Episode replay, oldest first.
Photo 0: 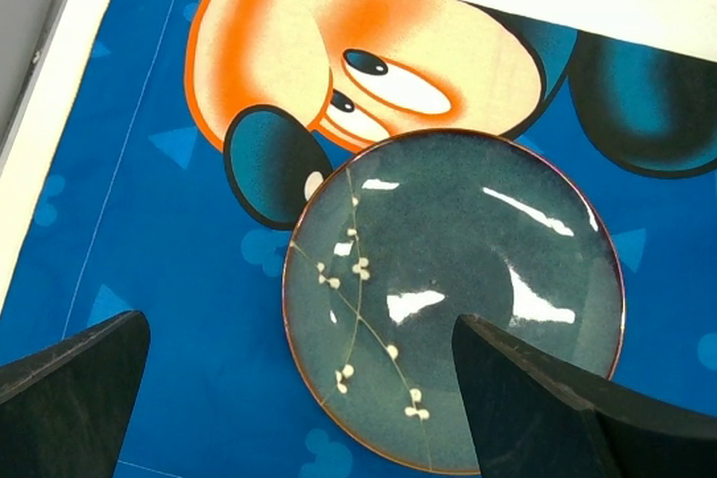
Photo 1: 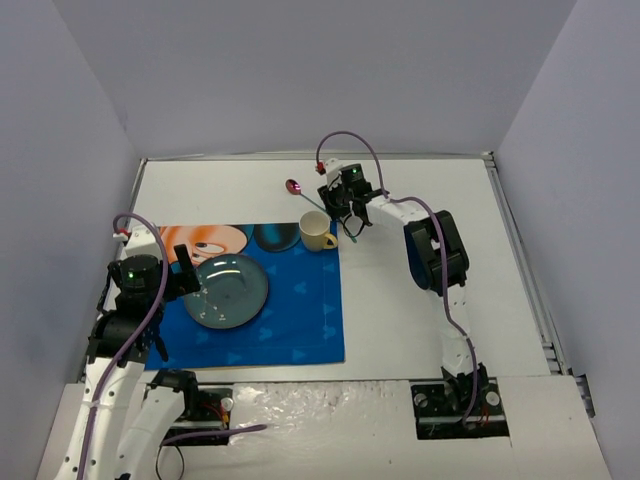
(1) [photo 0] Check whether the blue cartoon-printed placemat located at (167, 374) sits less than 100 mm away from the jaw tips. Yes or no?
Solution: no
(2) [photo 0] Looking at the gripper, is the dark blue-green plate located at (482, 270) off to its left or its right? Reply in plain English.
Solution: To line up with the dark blue-green plate located at (482, 270), the gripper must shift right.
